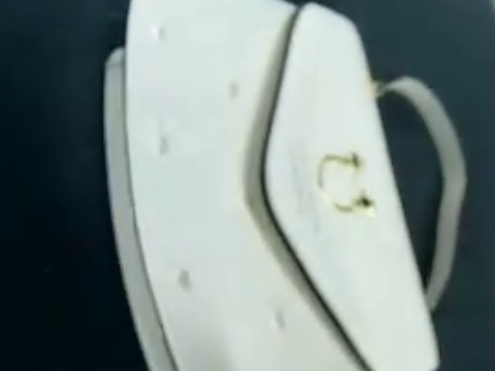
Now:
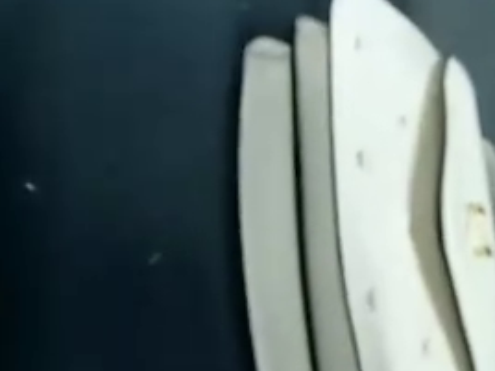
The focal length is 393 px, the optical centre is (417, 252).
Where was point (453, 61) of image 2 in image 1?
[315, 8]
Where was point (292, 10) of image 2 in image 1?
hidden
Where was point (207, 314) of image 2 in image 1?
[101, 312]
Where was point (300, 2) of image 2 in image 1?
out of view
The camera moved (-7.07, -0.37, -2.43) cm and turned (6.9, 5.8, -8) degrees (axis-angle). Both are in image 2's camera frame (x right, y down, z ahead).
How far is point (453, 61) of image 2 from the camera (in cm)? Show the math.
In image 1: (315, 8)
Lens distortion: too large to triangulate
Estimated depth ~ 19.4 cm
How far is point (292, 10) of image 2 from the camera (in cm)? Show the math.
In image 1: hidden, so can't triangulate
Estimated depth ~ 18.0 cm
